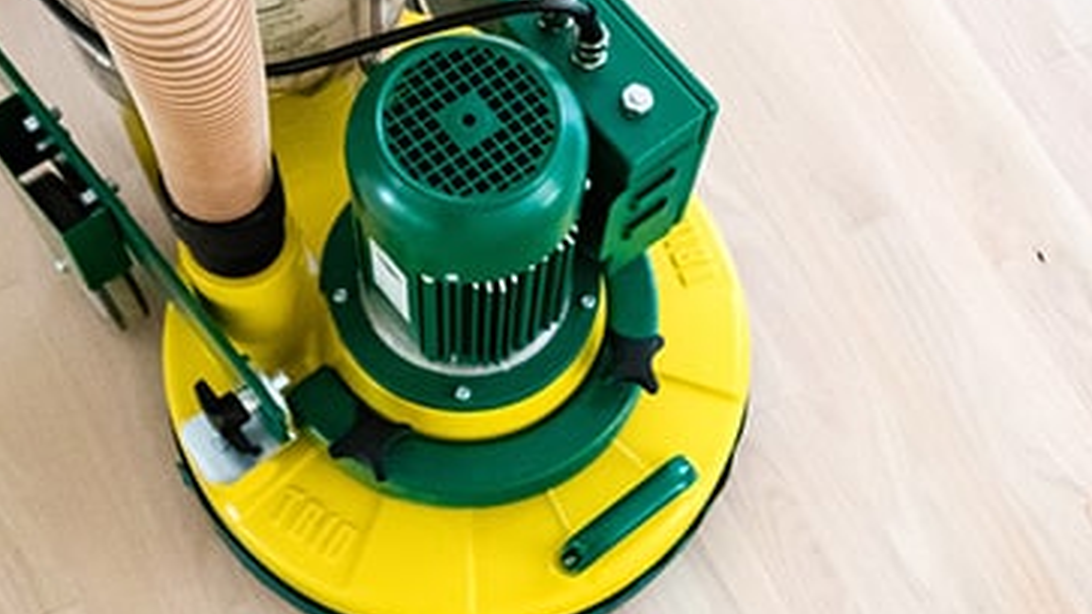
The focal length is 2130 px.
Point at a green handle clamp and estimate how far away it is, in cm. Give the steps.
Pixel: (627, 516)
Endpoints: (561, 567), (690, 465)
Apparent size = √((690 - 561)² + (567 - 465)²) = 164 px
Real size ≈ 13.8 cm
Distance from the camera = focal length · real size / apparent size = 2130 · 13.8 / 164 = 179.2 cm
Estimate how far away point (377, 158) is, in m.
1.500
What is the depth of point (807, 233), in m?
2.103
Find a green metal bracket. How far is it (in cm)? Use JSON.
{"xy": [58, 151], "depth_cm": 168.1}
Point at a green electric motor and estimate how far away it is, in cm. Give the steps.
Pixel: (467, 197)
Endpoints: (461, 34), (473, 365)
Apparent size = √((473 - 461)² + (365 - 34)²) = 331 px
Real size ≈ 23.6 cm
Distance from the camera = focal length · real size / apparent size = 2130 · 23.6 / 331 = 151.9 cm
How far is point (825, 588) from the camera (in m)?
1.966
